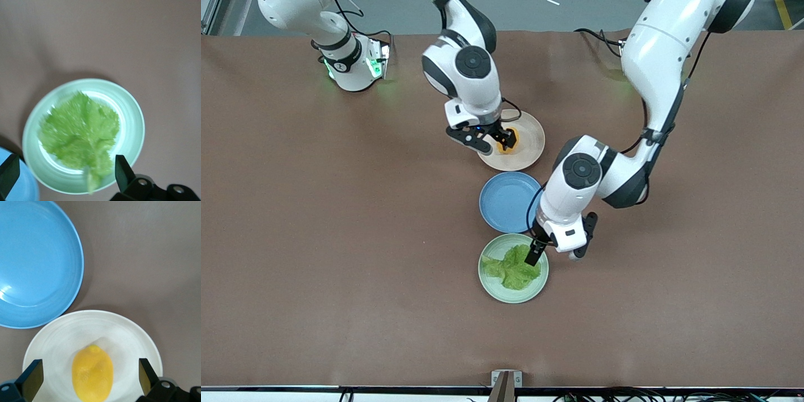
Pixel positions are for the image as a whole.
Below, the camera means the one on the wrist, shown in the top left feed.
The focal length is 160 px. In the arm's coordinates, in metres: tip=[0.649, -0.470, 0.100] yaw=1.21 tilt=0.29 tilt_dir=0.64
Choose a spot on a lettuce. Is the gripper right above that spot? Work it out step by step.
Lettuce: at (80, 130)
Where the gripper would land: (56, 128)
Error right in the picture ≈ 0.037 m
Error up in the picture ≈ -0.005 m
Picture right, in the arm's axes = (cos(yaw), sin(yaw)) = (cos(1.21), sin(1.21)) = (0.353, 0.936)
Picture up, in the arm's axes = (-sin(yaw), cos(yaw)) = (-0.936, 0.353)
Move = error right × picture right + error up × picture up = 0.037 × (0.353, 0.936) + (-0.005) × (-0.936, 0.353) = (0.018, 0.033) m
Target = tip + move = (0.649, -0.470) + (0.018, 0.033) = (0.667, -0.437) m
Length of the move = √(0.018² + 0.033²) = 0.038 m
Lined up (within 0.02 m)? 0.038 ≥ 0.02, so no
